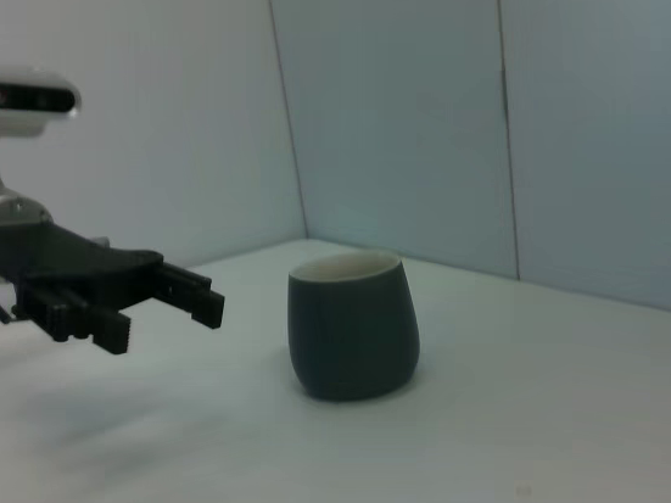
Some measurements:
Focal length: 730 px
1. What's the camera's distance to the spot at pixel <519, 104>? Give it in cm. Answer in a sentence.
Its depth is about 66.7 cm.
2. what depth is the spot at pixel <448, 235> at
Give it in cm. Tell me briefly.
About 79.3 cm.
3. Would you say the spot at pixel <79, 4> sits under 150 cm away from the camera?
Yes
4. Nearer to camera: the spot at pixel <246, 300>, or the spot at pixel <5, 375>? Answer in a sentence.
The spot at pixel <5, 375> is closer to the camera.
